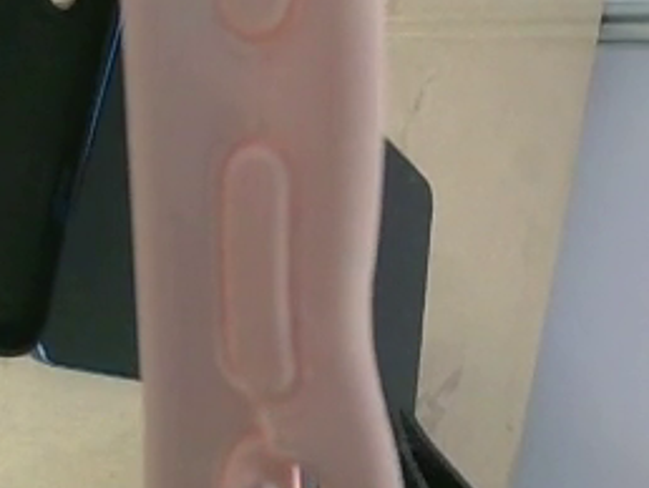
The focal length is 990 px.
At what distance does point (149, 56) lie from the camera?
0.046m

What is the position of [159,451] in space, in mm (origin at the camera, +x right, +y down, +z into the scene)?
(-8, 11, 49)

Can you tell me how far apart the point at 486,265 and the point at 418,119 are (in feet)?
0.497

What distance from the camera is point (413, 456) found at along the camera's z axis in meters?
0.447

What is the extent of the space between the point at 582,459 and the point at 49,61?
628mm

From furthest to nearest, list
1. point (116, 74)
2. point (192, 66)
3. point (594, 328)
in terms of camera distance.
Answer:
point (594, 328) → point (116, 74) → point (192, 66)

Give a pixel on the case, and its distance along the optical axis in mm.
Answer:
[230, 137], 46 mm

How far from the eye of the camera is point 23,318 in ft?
0.977

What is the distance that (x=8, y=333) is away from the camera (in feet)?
0.963

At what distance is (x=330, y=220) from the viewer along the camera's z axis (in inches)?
1.82

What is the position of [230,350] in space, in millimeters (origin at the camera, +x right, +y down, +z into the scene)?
(-5, 5, 47)

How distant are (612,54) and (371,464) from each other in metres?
0.878

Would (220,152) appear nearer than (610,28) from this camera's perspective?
Yes

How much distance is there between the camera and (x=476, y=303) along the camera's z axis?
2.126ft

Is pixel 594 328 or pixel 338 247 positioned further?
pixel 594 328

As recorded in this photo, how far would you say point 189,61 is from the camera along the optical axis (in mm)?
46

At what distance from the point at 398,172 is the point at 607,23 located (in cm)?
43.8

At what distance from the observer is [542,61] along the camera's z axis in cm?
70.2
